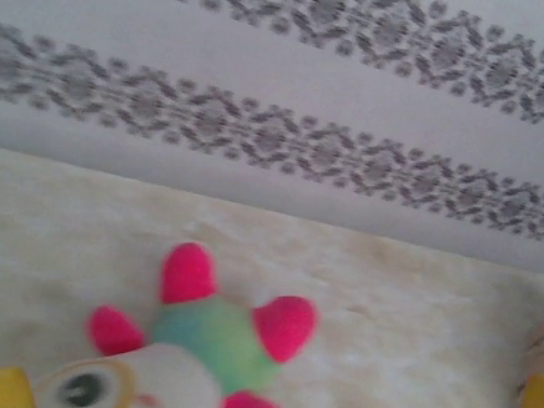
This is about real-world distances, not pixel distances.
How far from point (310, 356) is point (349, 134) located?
21.7cm

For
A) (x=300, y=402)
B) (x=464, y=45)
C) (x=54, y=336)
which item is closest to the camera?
(x=54, y=336)

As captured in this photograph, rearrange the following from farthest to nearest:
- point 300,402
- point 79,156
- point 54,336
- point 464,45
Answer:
point 79,156 → point 464,45 → point 300,402 → point 54,336

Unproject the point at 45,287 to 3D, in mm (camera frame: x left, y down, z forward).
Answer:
(163, 60, 351)

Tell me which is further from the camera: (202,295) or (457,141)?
(457,141)

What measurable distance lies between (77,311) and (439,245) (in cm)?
40.7

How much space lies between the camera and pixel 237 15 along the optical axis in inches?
15.87

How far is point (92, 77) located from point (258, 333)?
267 millimetres

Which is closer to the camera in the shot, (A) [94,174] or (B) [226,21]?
(B) [226,21]

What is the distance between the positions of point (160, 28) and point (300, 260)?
0.787ft

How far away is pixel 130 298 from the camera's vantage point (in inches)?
14.53

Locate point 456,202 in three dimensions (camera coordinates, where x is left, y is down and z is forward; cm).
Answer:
(-20.7, -0.1, 55.0)

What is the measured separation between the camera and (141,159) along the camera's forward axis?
47.8cm

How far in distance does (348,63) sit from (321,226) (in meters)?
0.172

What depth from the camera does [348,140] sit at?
488mm

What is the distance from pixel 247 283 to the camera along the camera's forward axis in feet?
1.392

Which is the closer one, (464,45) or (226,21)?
(226,21)

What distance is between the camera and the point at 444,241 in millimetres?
576

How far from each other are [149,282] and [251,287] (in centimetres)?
8.7

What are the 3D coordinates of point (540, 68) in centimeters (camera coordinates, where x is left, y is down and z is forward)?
(-24.9, -12.6, 45.3)

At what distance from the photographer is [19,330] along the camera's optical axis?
0.321 meters

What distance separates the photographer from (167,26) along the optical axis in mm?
404

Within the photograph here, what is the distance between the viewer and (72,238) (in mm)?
392
